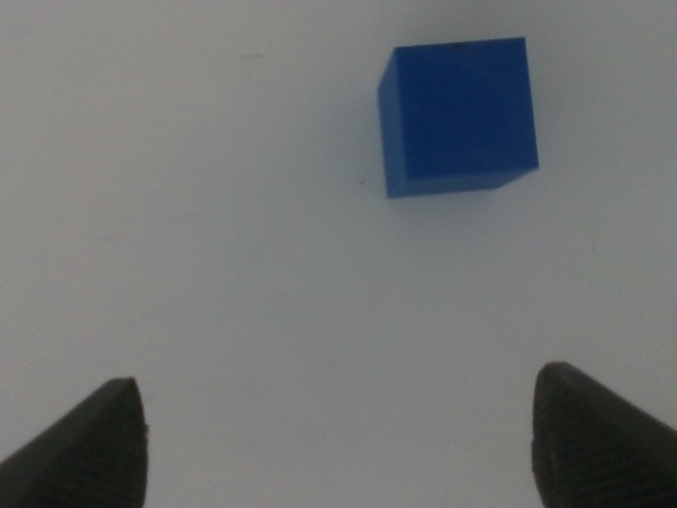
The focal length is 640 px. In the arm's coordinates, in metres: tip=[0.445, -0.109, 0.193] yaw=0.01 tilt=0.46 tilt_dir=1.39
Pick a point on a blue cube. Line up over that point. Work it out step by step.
Blue cube: pixel (454, 91)
Spot straight below the gripper: (303, 356)
Error right in the image ≈ 0.058 m
Error up in the image ≈ 0.100 m
Image right, in the arm's axes = (cos(yaw), sin(yaw)) = (cos(0.01), sin(0.01)) = (1.000, 0.010)
Image up, in the arm's axes = (-sin(yaw), cos(yaw)) = (-0.010, 1.000)
Move = error right · image right + error up · image up = 0.058 · (1.000, 0.010) + 0.100 · (-0.010, 1.000) = (0.057, 0.101) m
Target = tip + move = (0.445, -0.109) + (0.057, 0.101) = (0.502, -0.008) m
Distance to move = √(0.057² + 0.101²) = 0.116 m
Already lined up (within 0.02 m)? 0.116 ≥ 0.02, so no
